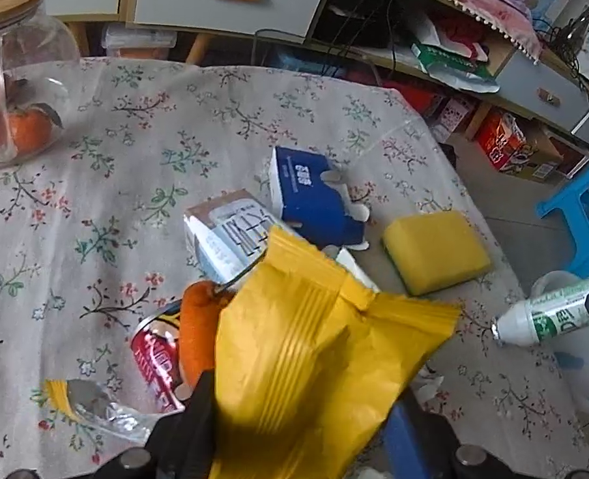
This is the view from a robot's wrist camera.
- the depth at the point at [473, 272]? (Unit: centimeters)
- 31.2 cm
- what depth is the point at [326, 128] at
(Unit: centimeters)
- 40.7 cm
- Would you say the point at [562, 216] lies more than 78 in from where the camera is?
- no
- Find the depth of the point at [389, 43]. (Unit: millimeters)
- 902 mm
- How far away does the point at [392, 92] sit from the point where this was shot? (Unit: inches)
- 19.9 in
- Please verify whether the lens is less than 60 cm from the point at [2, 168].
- yes
